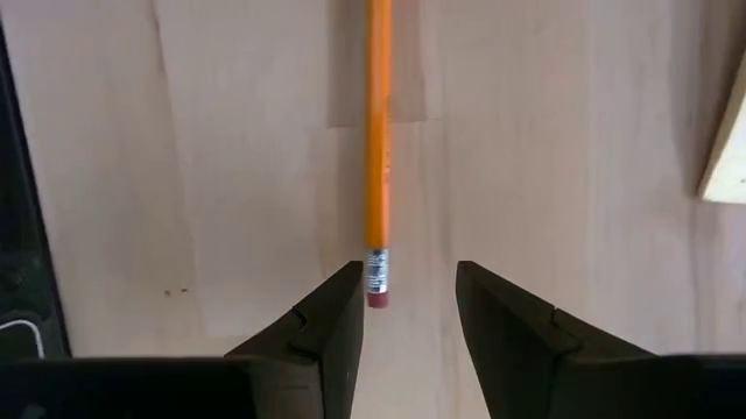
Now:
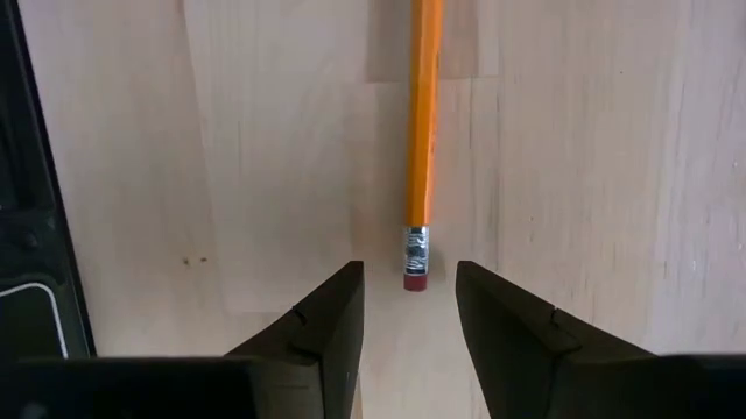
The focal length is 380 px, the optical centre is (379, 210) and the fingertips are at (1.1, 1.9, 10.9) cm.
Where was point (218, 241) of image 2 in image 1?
[197, 272]
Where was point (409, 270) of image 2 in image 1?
[372, 288]
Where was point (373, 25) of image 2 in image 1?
[332, 78]
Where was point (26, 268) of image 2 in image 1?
[11, 306]
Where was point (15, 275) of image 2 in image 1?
[3, 312]
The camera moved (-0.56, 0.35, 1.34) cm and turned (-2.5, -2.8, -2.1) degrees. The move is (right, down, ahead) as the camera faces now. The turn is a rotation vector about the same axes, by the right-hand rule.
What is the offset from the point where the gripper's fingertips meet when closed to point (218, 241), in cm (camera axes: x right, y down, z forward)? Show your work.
Same point in image 1: (197, 272)
Lens distortion: small
Without the rotation = (197, 272) rotated by (2.5, 2.8, 2.1) degrees = (219, 248)
Disparity in y = 248 - 241 = 7 px, too small to triangulate
Depth ≈ 11.6 cm
Right of the camera = (x - centre x) · depth / focal length = (218 - 379) · 11.6 / 380 = -4.9 cm
Down from the camera = (y - centre y) · depth / focal length = (241 - 210) · 11.6 / 380 = 0.9 cm
From the fingertips = (right, down, depth) - fingertips = (-4.9, 0.9, 11.6) - (1.1, 1.9, 10.9) = (-6.0, -1.0, 0.7) cm
Would closing now pinch that exact spot? no
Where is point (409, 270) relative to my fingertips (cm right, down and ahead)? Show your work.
Same point in image 1: (372, 288)
Lens distortion: small
Without the rotation = (372, 288) rotated by (2.5, 2.8, 2.1) degrees = (388, 271)
Disparity in x = 388 - 409 = -21 px
Pixels from centre = 388 - 379 = 9 px
Depth = (focal length · move right - pixels from centre · move ahead) / disparity = (380 · (-0.56) - 9 · 1.34) / (-21) = (-212.8 - 12.06) / (-21) = -224.86 / (-21) = 10.7 cm
Right of the camera = (x - centre x) · depth / focal length = (409 - 379) · 10.7 / 380 = 0.8 cm
Down from the camera = (y - centre y) · depth / focal length = (270 - 210) · 10.7 / 380 = 1.7 cm
From the fingertips = (right, down, depth) - fingertips = (0.8, 1.7, 10.7) - (1.1, 1.9, 10.9) = (-0.3, -0.2, -0.2) cm
Would closing now pinch that exact spot? yes
